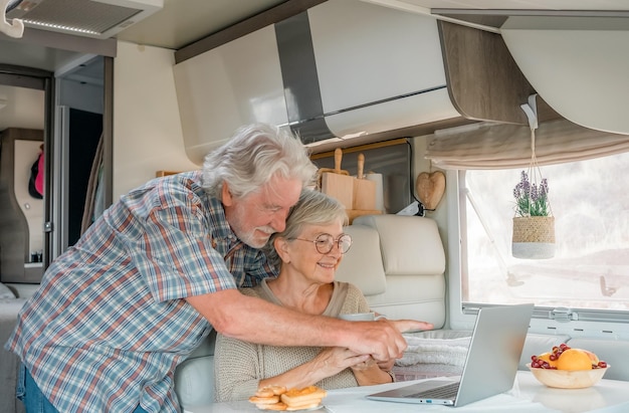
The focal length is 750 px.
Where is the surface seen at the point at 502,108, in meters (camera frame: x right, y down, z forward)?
(0.71, -0.37, 2.79)

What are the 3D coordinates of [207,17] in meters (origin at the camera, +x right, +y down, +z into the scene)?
(-0.49, -0.86, 3.40)

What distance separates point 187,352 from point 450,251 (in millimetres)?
1762

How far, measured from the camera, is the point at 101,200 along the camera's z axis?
12.2ft

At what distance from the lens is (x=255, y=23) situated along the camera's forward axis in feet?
11.0

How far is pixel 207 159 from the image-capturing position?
2.06 m

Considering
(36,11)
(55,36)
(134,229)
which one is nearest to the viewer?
(134,229)

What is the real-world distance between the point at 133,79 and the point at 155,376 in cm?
214

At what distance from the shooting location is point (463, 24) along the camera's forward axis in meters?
2.55

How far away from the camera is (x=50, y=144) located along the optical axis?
13.8 ft

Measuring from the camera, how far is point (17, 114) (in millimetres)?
4367

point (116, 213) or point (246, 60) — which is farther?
point (246, 60)

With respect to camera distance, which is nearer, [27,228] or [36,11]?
[36,11]

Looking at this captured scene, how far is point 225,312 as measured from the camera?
5.74ft

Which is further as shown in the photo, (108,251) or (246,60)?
(246,60)

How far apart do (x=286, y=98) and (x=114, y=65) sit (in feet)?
3.19

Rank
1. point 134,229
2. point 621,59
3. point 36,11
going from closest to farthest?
point 134,229
point 621,59
point 36,11

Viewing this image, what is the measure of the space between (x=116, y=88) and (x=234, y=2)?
820mm

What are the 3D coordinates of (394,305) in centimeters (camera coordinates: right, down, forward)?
(34, 43, 322)

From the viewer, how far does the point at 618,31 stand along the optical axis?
2.36 m

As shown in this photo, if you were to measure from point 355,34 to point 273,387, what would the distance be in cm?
155

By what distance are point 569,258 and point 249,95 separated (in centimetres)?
159

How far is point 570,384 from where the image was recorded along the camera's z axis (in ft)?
6.52
